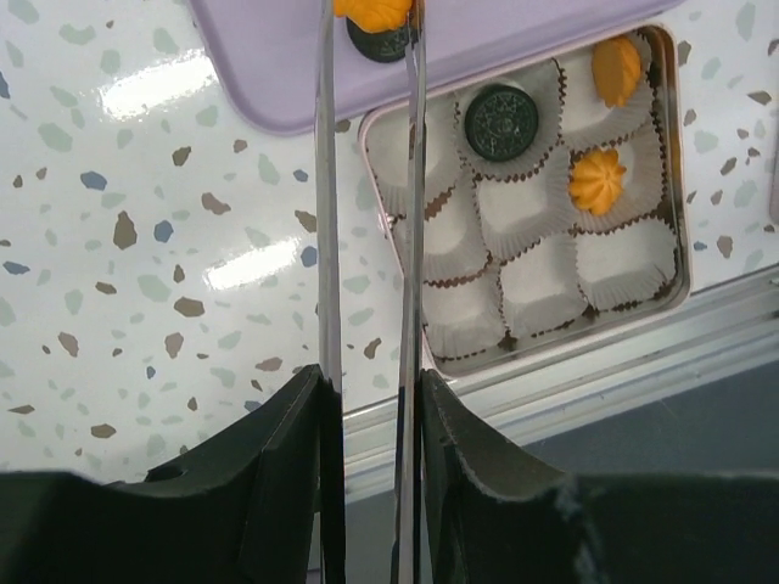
Suppose a check flags an error unless the orange cookie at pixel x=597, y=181 sits right of the gripper from the camera's view. Would the check pass?
yes

Which side of centre, right or left, is the only one the part of the lilac tray at pixel x=261, y=41 is absent from?
right

On which side of the orange cookie, left or right as the camera sees it, should a brace go so it doesn't tip when the gripper pushes it sideways?
right

